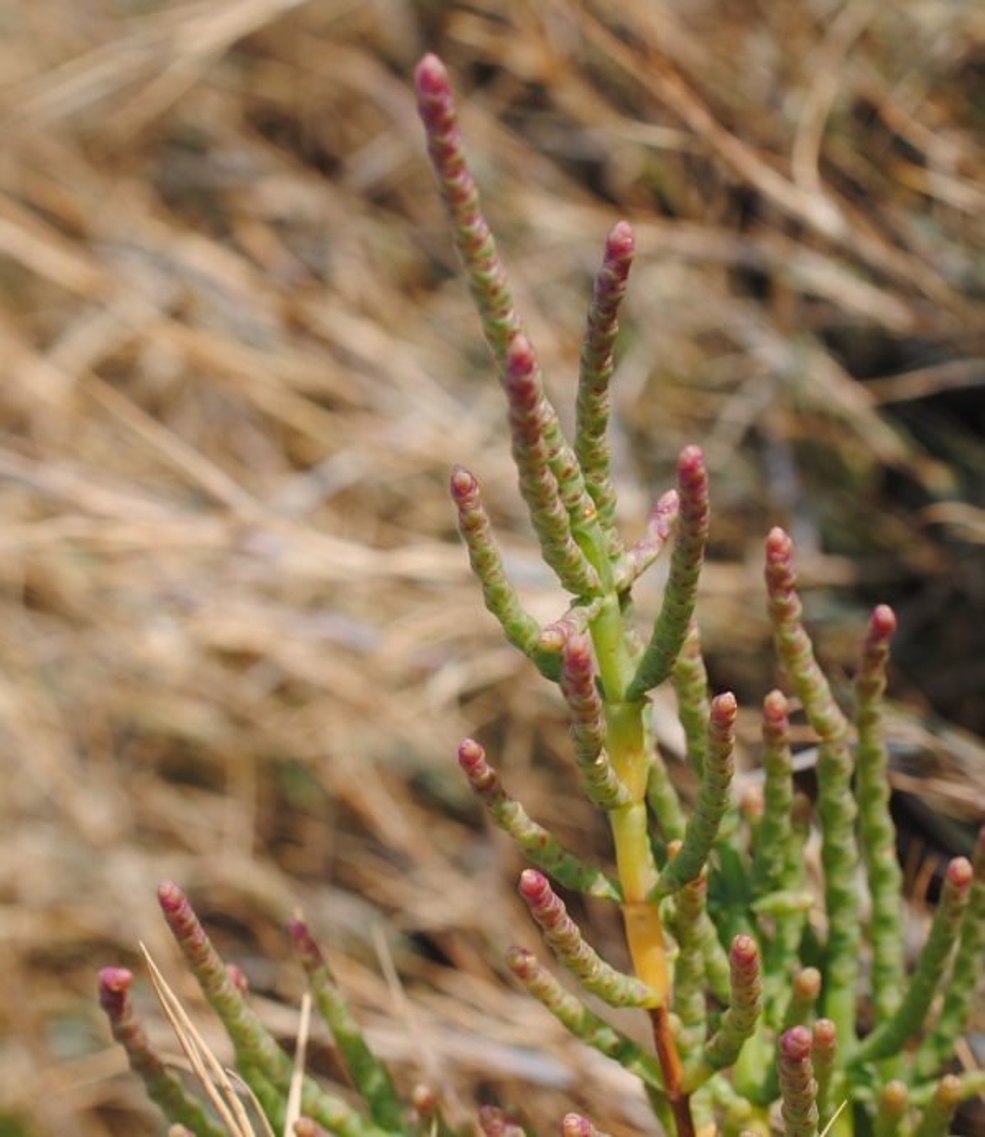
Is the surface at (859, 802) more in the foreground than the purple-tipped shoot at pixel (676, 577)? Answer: No.
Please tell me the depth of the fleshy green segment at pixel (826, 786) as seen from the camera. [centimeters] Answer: Looks like 26.0 centimeters.
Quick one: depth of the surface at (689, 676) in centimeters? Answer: Depth: 25.6 centimeters.
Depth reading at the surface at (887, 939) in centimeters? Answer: Approximately 26.7 centimeters.
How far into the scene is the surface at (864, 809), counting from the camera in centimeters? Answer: I'd say 26.6 centimeters.
